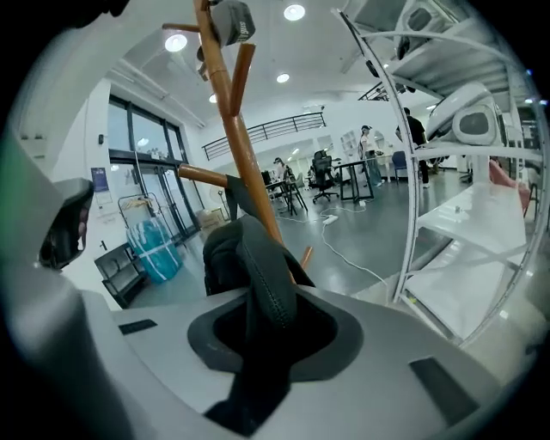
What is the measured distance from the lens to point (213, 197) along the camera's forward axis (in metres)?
4.582

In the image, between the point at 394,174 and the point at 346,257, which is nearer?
the point at 346,257

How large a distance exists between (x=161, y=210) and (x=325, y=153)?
14.016 feet

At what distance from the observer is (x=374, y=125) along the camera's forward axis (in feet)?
9.208

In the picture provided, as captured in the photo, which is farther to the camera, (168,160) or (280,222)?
(168,160)

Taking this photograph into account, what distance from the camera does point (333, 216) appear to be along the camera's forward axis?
188.3 centimetres

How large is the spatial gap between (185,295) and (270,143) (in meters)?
5.879

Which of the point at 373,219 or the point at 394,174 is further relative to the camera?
the point at 394,174

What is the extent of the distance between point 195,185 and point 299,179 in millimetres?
4370

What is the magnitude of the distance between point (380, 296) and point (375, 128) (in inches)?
177.21

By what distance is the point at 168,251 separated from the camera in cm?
162.0

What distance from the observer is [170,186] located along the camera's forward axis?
328.1cm

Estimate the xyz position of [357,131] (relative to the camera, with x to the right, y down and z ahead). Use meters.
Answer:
(2.732, -3.062, 3.460)

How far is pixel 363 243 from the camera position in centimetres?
108.6

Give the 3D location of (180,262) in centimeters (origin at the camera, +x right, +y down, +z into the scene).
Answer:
(-163.3, 69.6, 182.3)

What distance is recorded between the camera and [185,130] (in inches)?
154.10

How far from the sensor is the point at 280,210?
3374 mm

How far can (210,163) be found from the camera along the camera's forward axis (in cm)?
525.3

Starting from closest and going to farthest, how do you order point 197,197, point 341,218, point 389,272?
point 389,272 → point 341,218 → point 197,197

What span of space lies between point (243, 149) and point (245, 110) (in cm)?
669.5

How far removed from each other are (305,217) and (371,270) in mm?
1582

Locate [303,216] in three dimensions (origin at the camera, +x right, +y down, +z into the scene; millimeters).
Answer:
(491, -76, 2378)

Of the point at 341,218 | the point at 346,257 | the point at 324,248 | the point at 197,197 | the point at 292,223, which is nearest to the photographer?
the point at 346,257
